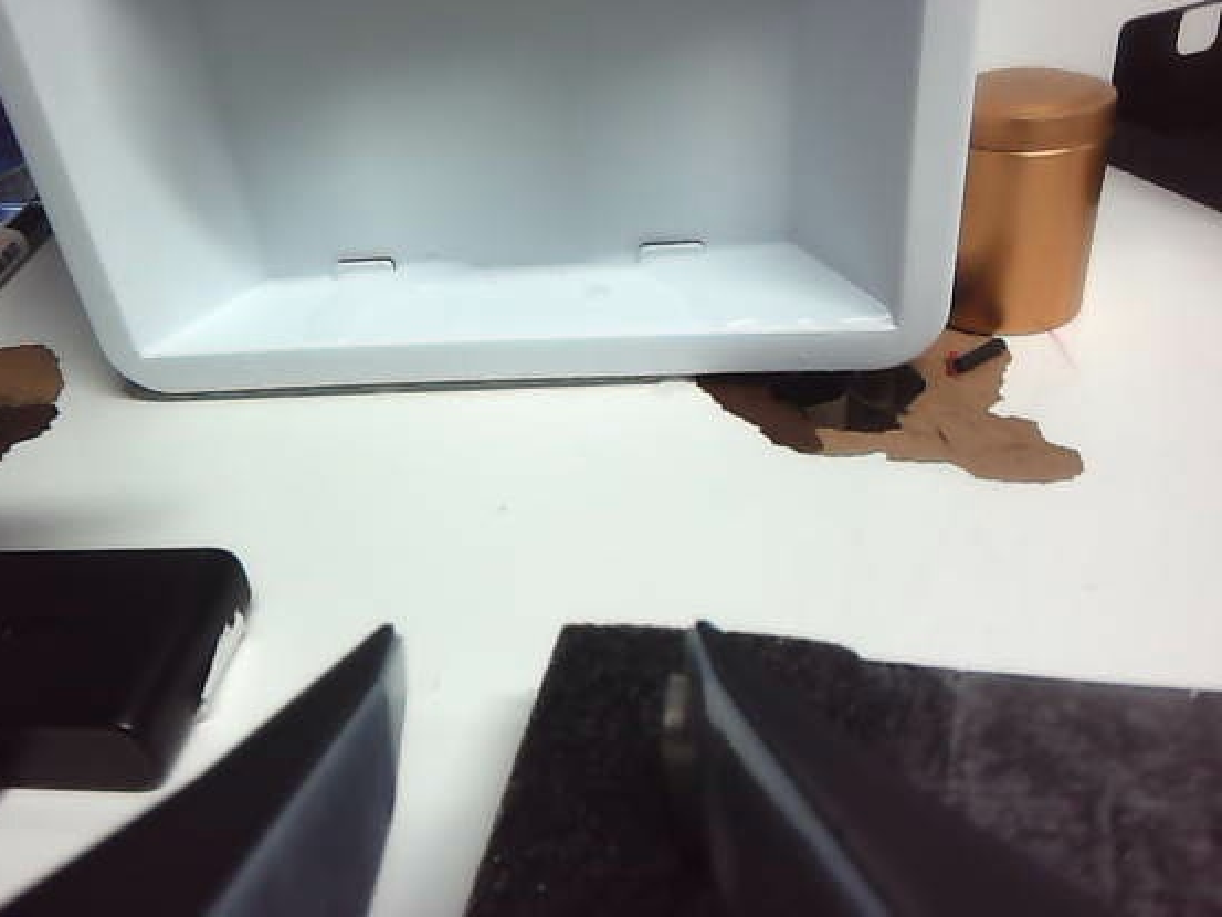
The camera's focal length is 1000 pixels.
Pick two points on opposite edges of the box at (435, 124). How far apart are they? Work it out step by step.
Physical size ≈ 24.1 cm
Endpoints: (16, 124), (966, 124)
Size in the image = 966 - 16 = 950 px
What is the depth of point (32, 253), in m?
0.44
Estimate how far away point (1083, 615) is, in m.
0.21
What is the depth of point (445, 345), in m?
0.30
